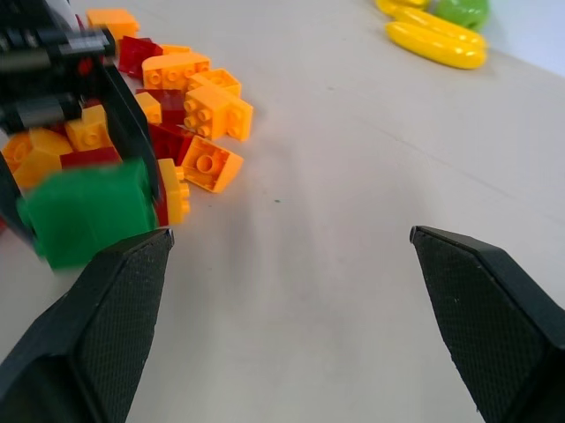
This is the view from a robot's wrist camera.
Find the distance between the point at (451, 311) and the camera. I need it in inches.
approximately 3.2 inches
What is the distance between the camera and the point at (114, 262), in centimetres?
approximately 7.2 centimetres
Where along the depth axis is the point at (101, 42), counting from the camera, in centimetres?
approximately 15.3 centimetres
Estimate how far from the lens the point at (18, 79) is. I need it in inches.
approximately 5.5 inches
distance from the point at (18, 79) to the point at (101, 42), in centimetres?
approximately 3.7 centimetres
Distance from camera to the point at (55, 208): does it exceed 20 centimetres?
no
